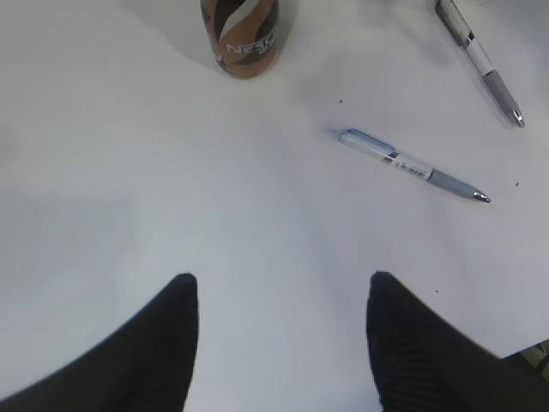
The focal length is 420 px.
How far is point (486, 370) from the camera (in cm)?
7.2
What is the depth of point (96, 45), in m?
0.379
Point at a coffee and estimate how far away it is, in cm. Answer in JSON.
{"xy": [242, 33], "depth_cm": 29.8}
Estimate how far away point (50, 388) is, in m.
0.068
